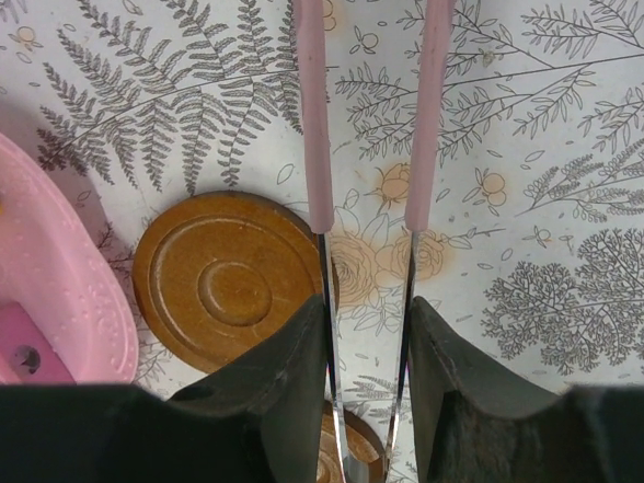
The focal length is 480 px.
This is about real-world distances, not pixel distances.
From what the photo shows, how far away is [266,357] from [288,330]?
0.017 m

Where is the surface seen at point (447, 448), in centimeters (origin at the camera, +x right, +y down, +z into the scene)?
(1.7, 2.9, 6.3)

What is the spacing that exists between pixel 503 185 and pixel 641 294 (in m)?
0.093

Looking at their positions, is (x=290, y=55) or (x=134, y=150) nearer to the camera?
(x=290, y=55)

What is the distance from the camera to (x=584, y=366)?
0.797ft

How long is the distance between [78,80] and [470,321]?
228mm

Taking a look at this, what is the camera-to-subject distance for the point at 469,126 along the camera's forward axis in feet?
0.688

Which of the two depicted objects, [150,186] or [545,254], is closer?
[545,254]

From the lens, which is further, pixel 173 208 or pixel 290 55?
pixel 173 208

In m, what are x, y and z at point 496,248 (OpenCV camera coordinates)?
(0.087, 0.003, 0.228)

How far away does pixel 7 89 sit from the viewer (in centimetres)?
24.5

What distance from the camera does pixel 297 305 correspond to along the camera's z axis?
0.250 metres

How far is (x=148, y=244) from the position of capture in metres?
0.250

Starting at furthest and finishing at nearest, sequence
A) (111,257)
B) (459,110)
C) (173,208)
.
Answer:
(111,257) > (173,208) > (459,110)

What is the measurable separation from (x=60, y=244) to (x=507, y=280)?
0.237 metres

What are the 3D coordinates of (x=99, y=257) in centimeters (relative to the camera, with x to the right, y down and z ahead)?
(-11.1, 0.8, 25.1)

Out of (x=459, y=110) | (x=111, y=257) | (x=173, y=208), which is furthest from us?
(x=111, y=257)

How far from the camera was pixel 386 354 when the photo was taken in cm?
26.2

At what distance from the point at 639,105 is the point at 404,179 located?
0.352 ft

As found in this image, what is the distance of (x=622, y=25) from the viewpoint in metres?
0.183

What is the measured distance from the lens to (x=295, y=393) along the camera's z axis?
0.263ft

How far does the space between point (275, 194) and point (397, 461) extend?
18.2 centimetres

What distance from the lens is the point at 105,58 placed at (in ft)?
0.755
